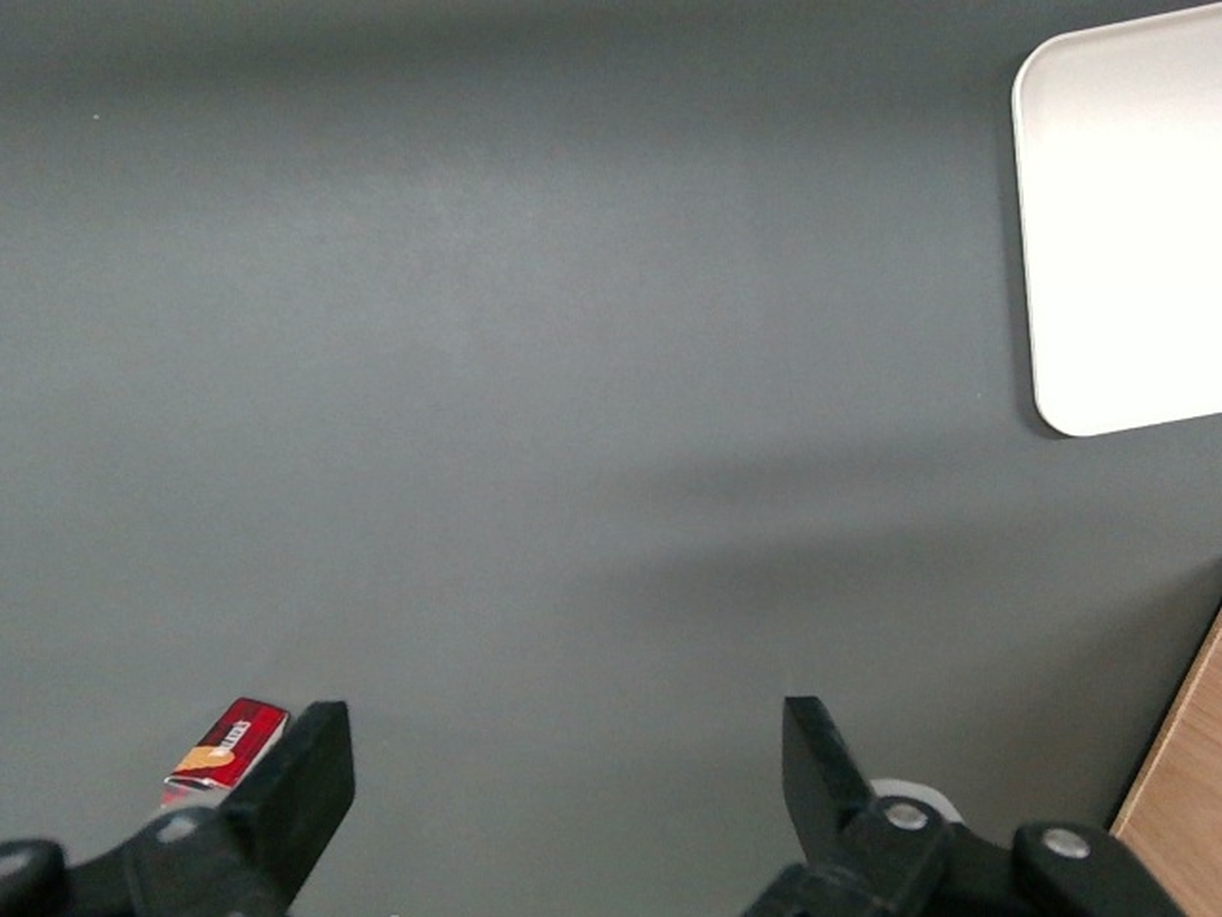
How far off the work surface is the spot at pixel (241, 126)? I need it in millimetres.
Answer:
0
